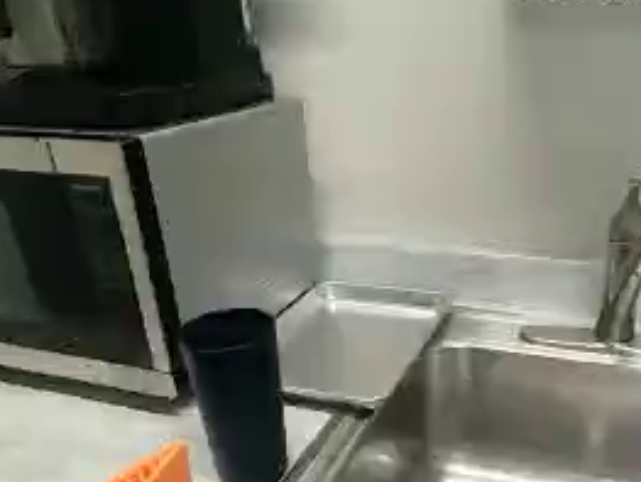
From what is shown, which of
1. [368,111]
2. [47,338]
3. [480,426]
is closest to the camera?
[47,338]

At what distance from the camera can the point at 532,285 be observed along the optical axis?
876mm

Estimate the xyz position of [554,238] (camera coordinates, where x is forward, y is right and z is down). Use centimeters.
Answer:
(86.5, 36.0, -0.4)

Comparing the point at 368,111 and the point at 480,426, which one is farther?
the point at 368,111

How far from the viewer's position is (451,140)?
0.89m

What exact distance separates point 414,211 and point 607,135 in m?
0.31

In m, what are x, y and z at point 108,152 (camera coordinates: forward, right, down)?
(0.605, -0.194, -0.078)

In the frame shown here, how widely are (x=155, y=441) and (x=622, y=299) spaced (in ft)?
1.97

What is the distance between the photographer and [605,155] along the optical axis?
800 mm

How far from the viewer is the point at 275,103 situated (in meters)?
0.84

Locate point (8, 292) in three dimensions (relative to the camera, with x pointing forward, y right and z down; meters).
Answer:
(0.746, -0.359, 0.066)

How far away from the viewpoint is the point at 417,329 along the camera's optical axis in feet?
2.85

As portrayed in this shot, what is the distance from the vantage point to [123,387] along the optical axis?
71.8 centimetres

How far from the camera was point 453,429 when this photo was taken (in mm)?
825

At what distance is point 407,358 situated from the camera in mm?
783

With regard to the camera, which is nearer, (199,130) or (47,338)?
(199,130)

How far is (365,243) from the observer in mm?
990

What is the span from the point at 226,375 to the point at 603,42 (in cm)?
64.1

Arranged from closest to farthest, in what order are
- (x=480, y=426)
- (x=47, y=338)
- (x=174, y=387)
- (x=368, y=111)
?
1. (x=174, y=387)
2. (x=47, y=338)
3. (x=480, y=426)
4. (x=368, y=111)

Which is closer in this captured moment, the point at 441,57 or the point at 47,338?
the point at 47,338

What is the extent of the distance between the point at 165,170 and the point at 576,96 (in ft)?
1.79

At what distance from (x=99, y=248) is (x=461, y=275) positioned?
0.53 meters

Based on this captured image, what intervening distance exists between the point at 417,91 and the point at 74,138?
1.578ft
